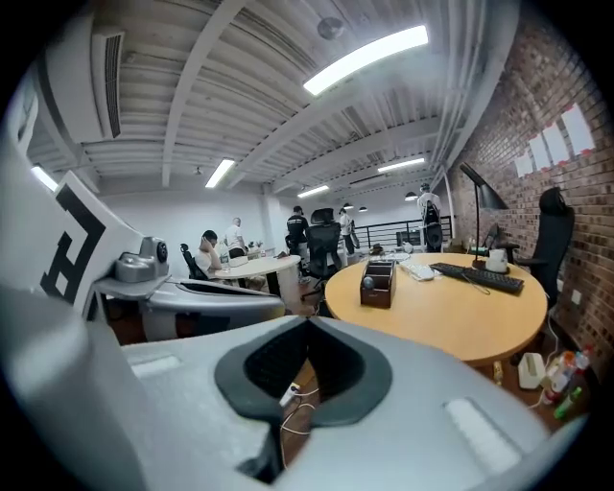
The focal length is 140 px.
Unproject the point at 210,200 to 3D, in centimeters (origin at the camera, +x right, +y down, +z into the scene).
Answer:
(-270.1, -121.2, 347.7)

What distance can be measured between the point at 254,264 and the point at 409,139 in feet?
12.253

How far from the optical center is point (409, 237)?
4.279 metres

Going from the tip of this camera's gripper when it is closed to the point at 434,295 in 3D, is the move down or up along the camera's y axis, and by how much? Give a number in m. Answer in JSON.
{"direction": "down", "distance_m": 0.126}

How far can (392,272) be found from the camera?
1.454ft

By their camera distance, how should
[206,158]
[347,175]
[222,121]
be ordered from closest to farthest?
[222,121]
[206,158]
[347,175]

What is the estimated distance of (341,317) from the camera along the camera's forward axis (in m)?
0.419

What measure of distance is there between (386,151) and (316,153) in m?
2.074

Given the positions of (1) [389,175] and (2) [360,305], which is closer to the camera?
(2) [360,305]

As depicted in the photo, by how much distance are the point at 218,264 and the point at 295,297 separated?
1353mm

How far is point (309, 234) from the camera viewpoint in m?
1.748

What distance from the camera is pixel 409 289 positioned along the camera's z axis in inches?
19.43

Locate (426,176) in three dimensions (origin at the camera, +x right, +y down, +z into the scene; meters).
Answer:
(4.069, -2.338, 3.904)

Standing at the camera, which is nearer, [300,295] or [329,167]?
[300,295]

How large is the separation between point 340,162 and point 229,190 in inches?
127.24

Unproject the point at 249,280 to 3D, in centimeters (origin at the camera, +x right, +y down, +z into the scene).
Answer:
(-77.0, 47.4, 180.7)

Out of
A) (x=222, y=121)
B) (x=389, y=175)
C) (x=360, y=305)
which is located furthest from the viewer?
(x=389, y=175)

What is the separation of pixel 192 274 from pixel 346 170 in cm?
554.5

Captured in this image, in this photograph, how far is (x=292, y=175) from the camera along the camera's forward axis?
419.4cm

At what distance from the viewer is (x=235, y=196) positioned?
159.39 inches

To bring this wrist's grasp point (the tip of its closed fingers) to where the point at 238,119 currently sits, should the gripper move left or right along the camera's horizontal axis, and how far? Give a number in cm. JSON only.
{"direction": "left", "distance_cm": 115.1}

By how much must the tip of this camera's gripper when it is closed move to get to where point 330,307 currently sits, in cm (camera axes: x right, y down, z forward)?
(8.7, 17.4, 38.9)

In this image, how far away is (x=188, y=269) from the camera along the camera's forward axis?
301.5 centimetres

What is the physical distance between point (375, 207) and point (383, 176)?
1147 millimetres

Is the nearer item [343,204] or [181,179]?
[181,179]

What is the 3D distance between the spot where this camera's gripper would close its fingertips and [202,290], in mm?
98

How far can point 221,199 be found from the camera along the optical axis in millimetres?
3714
